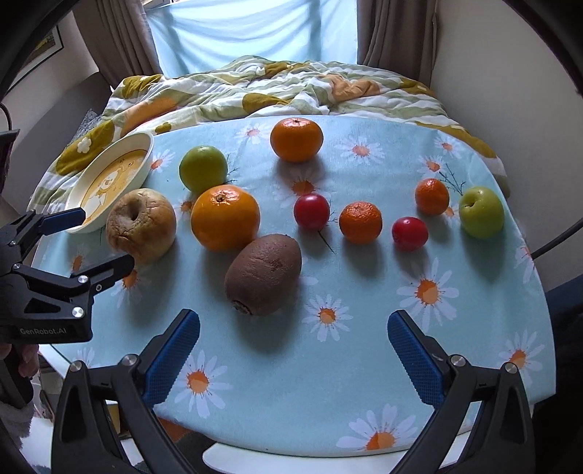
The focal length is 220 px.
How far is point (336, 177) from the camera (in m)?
0.227
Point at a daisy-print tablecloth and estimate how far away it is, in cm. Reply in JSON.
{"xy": [364, 383], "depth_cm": 13.5}
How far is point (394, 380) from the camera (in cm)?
13.3
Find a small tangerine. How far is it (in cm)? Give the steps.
Location: (360, 222)
Edges: (338, 223), (382, 223)
Apparent size = 382 - 338 = 44 px
Physical size ~ 3.6 cm
Distance from the camera = focal length * physical size / apparent size = 220 * 3.6 / 44 = 18.0 cm
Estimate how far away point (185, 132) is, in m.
0.305
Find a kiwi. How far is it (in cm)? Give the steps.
Location: (263, 279)
Edges: (236, 309), (293, 238)
Apparent size = sqrt((293 - 236)**2 + (309 - 238)**2) = 91 px
Physical size ~ 6.5 cm
Distance from the camera = focal length * physical size / apparent size = 220 * 6.5 / 91 = 15.7 cm
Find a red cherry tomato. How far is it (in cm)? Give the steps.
Location: (312, 212)
Edges: (293, 212), (329, 212)
Apparent size = 329 - 293 = 36 px
Physical size ~ 3.0 cm
Distance from the camera = focal length * physical size / apparent size = 220 * 3.0 / 36 = 18.3 cm
